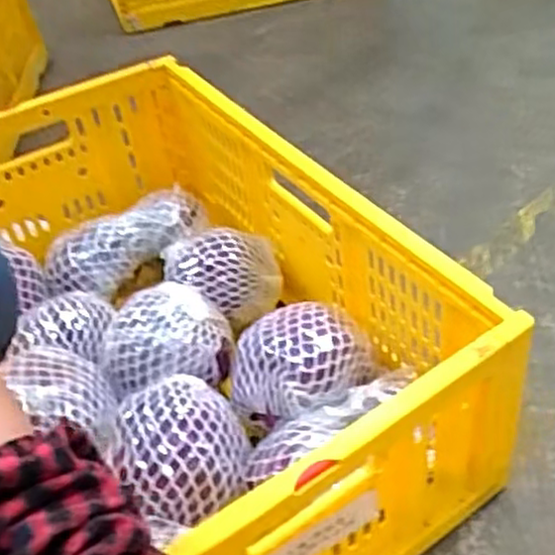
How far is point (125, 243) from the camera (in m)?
0.79
